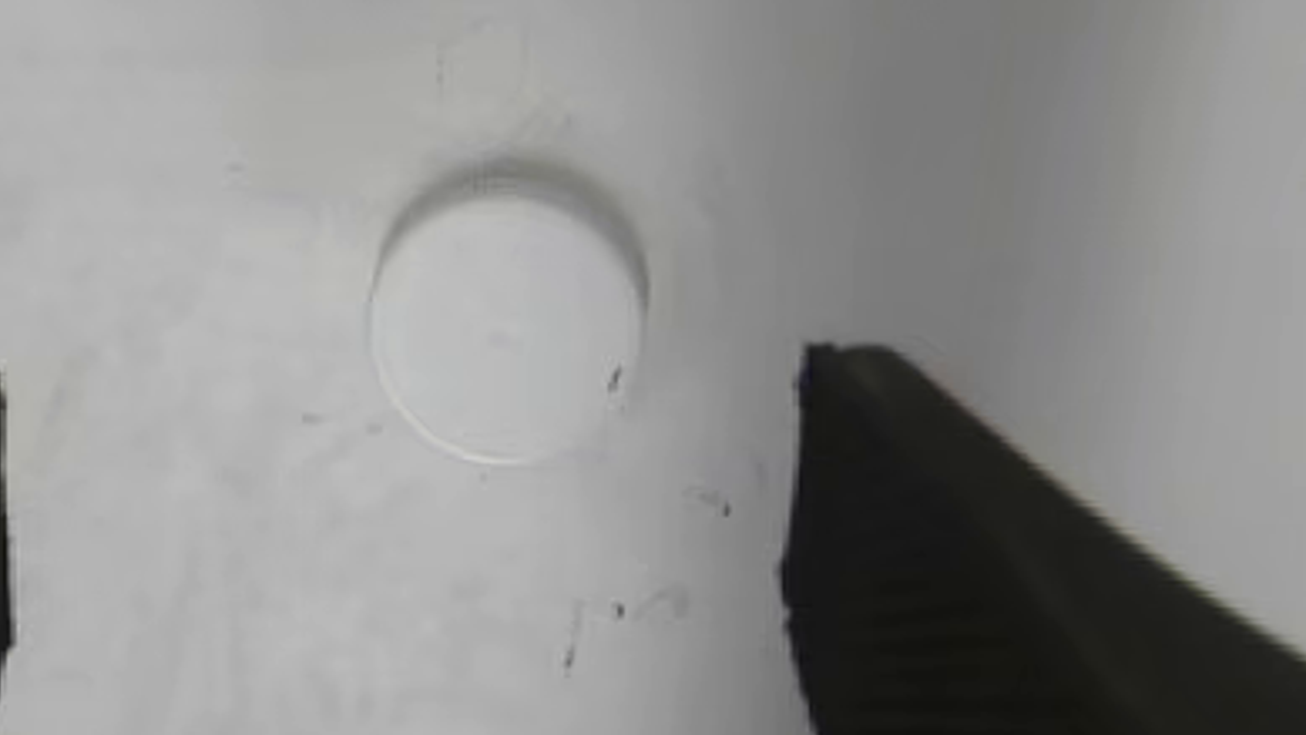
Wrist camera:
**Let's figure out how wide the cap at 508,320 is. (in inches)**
around 1.5 in

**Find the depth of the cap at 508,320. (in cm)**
around 22.4 cm

